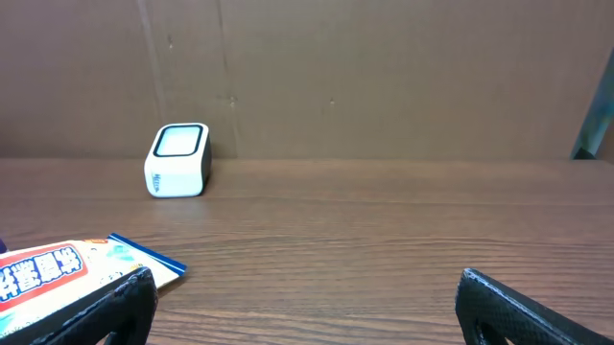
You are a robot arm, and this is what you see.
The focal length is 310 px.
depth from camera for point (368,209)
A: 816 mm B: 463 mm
B: 463 mm
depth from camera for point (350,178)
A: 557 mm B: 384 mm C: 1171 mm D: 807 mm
A: 557 mm
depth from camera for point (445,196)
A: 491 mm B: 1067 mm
A: 491 mm
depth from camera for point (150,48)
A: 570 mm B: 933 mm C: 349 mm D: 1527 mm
A: 570 mm
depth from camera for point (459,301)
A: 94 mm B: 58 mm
A: 94 mm
